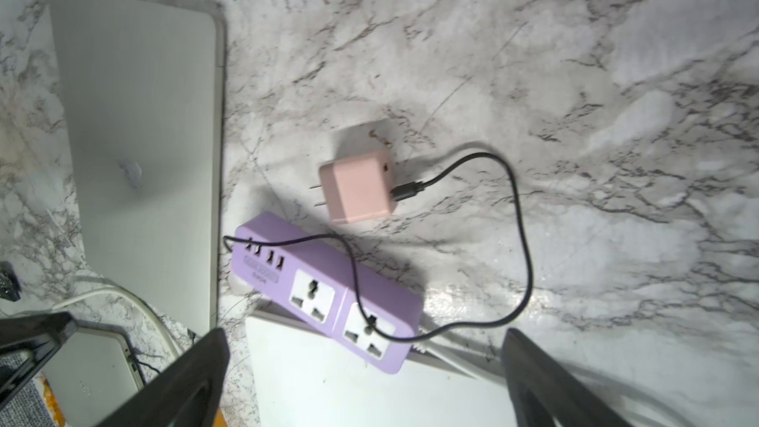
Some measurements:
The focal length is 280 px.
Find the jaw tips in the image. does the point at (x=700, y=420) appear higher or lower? Lower.
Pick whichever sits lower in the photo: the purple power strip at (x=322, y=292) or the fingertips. The fingertips.
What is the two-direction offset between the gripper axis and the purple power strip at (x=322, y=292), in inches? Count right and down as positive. -1.4, 2.9
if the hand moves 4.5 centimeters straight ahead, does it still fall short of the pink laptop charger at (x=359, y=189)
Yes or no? Yes.
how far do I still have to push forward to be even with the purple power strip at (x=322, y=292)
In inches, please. 3.8
